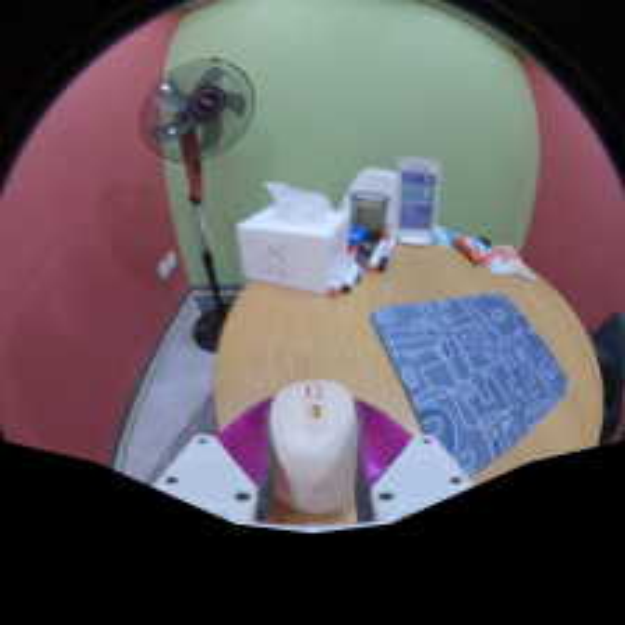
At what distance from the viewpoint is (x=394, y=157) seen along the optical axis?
1029 millimetres

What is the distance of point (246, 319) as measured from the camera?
1.051ft

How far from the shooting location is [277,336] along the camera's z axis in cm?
29.7

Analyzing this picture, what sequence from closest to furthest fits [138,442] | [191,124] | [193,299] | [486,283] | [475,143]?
[486,283], [191,124], [138,442], [475,143], [193,299]

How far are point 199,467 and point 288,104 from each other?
132.6 cm

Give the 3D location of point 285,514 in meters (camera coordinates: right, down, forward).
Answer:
(-0.021, 0.161, 0.141)

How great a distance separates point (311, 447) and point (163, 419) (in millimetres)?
1098

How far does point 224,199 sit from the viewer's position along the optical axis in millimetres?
1188

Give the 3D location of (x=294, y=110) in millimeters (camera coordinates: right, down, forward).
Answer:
(-91, -982, 878)

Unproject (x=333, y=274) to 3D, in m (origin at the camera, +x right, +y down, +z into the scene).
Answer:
(0.030, -0.055, 0.358)

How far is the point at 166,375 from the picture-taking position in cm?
106.3

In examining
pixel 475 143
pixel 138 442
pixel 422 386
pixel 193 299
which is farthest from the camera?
pixel 193 299

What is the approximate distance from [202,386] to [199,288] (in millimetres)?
814

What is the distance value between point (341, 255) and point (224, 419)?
294mm

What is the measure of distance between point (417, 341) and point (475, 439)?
0.143 m

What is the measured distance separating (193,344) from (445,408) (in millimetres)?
1301

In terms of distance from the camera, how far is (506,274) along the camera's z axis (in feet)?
1.428

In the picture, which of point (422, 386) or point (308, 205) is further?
point (308, 205)

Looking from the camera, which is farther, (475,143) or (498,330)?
(475,143)

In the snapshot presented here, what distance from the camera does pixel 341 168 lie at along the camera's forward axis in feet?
3.578

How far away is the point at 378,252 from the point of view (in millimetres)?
439

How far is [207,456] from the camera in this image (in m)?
0.083

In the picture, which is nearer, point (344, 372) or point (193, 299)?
point (344, 372)
